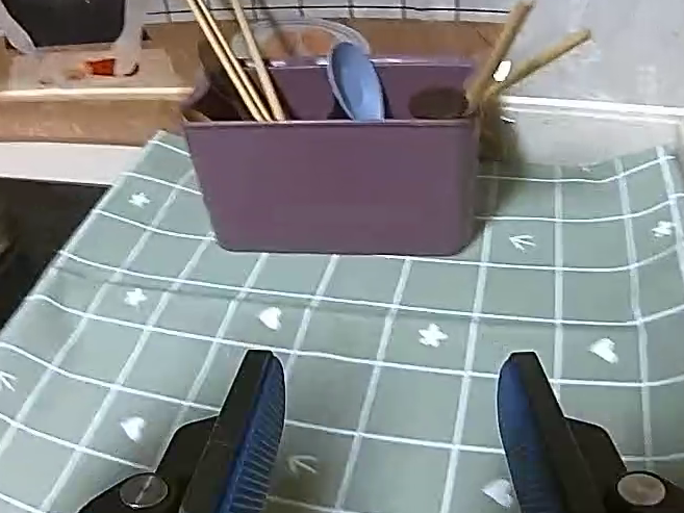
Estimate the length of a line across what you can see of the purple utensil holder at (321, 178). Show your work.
Actual span ≈ 18.2 cm
Edges: (189, 153), (476, 157)
Span in pixels = √((476 - 189)² + (157 - 153)²) = 287 px
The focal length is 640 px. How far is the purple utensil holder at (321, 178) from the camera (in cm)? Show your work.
Distance from the camera = focal length × actual span / span in pixels = 640 × 18.2 / 287 = 40.6 cm
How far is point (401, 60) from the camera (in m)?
0.434
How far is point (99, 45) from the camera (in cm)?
54.0
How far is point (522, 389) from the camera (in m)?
0.104
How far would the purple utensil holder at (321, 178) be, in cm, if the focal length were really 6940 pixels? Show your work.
Distance from the camera = focal length × actual span / span in pixels = 6940 × 18.2 / 287 = 440.1 cm
